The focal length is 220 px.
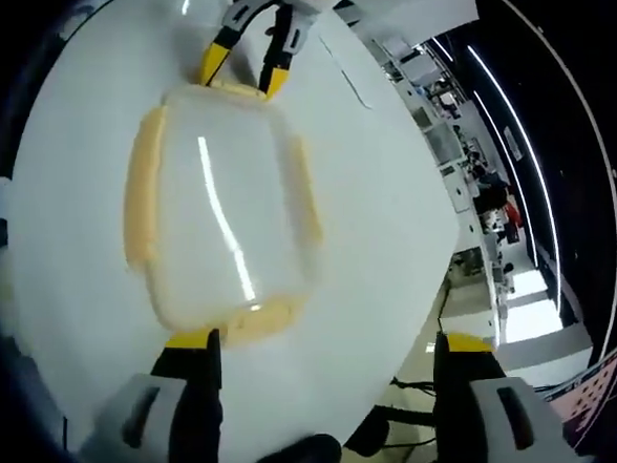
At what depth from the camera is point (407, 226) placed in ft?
1.40

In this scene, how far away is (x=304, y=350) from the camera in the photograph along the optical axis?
16.6 cm

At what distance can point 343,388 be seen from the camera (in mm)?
177

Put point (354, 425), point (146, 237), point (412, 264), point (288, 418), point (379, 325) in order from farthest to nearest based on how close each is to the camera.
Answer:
point (412, 264) > point (379, 325) > point (354, 425) > point (288, 418) > point (146, 237)

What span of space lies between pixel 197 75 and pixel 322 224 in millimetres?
216

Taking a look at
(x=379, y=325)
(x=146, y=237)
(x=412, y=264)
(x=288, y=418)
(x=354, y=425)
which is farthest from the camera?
(x=412, y=264)

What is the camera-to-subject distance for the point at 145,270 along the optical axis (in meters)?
0.10

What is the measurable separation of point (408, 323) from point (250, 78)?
425 millimetres

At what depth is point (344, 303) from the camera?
21.9 centimetres

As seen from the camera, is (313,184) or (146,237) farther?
(313,184)

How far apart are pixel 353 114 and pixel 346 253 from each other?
0.33 meters

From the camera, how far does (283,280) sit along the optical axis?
17.6cm

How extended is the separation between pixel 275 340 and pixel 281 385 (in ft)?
0.12

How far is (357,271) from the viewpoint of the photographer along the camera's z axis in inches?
9.90

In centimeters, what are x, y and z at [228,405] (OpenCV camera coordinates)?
(-5.7, 11.4, 10.6)

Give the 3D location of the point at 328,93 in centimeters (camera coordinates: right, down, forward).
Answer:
(3.4, -26.9, 37.2)

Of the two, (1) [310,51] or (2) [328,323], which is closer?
(2) [328,323]

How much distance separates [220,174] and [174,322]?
0.374ft

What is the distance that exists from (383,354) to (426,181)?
0.74 m

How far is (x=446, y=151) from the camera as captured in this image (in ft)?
6.40

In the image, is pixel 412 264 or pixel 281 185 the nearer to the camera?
pixel 281 185

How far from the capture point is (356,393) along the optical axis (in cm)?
18.6

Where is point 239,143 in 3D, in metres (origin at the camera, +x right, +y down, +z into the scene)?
(-0.064, -0.081, 0.186)
